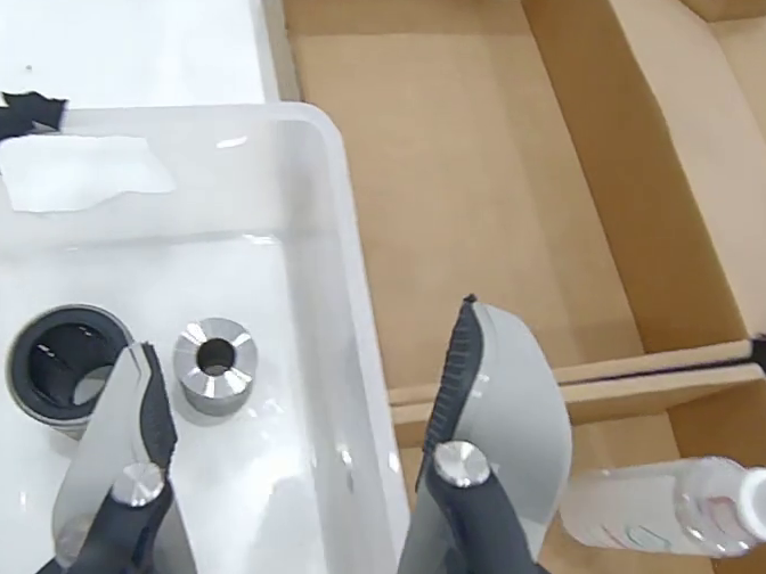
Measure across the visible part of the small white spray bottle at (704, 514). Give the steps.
Physical size ≈ 4.0 cm
Edges: (702, 556), (709, 457)
Size in the image = √((709 − 702)² + (556 − 457)²) = 99 px
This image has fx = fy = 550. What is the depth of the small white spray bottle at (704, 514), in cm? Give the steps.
Depth = focal length × physical size / size in the image = 550 × 4.0 / 99 = 22.2 cm
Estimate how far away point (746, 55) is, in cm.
45.0
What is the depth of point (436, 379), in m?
0.31
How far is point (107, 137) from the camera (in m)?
0.23
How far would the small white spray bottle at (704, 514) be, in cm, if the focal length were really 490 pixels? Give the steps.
Depth = focal length × physical size / size in the image = 490 × 4.0 / 99 = 19.8 cm
